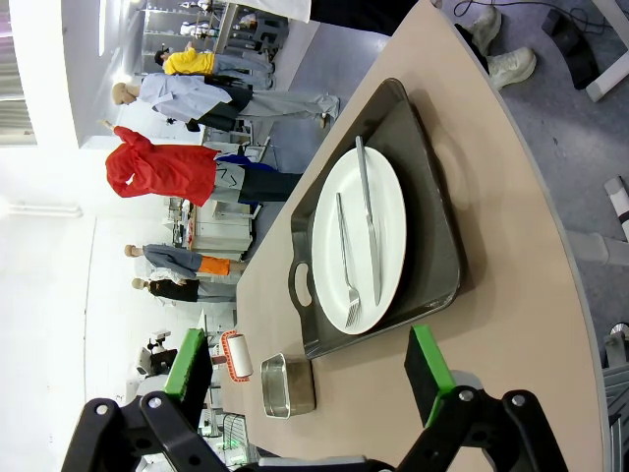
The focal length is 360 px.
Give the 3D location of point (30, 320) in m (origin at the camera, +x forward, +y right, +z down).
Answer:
(3.998, -4.220, 1.147)

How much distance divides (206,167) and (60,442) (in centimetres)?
458.4

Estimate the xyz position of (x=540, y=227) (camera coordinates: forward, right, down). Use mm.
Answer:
(251, 184, -12)

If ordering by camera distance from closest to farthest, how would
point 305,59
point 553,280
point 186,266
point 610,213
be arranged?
point 553,280 < point 610,213 < point 305,59 < point 186,266

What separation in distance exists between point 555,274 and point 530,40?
4.156 feet

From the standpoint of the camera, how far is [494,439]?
0.085 meters

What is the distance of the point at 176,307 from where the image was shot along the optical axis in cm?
535.9

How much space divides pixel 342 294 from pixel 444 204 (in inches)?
9.41

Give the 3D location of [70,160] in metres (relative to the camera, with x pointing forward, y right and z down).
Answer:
(3.948, -3.325, -1.113)

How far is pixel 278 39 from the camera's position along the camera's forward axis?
13.342 ft

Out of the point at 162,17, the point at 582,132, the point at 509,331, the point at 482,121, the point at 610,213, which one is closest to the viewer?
the point at 509,331

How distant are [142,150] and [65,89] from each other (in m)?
1.841

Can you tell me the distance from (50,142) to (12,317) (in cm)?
266.3

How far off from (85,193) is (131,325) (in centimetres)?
217.3

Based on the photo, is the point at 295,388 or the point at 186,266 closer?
the point at 295,388

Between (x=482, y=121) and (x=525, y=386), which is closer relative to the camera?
(x=525, y=386)

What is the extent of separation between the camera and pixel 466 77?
33.0 centimetres

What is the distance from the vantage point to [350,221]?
523mm

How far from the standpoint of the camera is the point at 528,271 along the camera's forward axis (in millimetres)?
260

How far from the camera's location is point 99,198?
4885mm

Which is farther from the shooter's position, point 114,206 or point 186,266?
point 114,206

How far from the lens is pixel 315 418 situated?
608 mm

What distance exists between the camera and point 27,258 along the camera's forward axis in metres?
4.251
